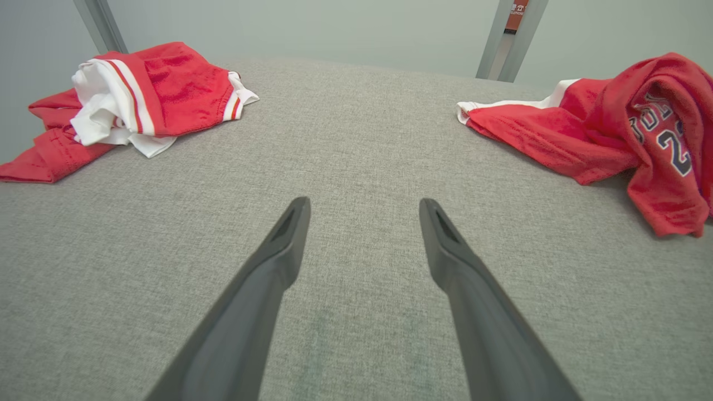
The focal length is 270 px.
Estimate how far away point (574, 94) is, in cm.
26.8
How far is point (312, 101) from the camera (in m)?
0.30
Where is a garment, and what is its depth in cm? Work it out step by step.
Pixel: (630, 121)
Edge pixels: (574, 178), (641, 61)
Span in the image = √((641 − 574)² + (178 − 61)²) = 135 px
Real span ≈ 9.8 cm
Depth = focal length × real span / span in the image = 270 × 9.8 / 135 = 19.6 cm
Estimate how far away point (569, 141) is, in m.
0.21
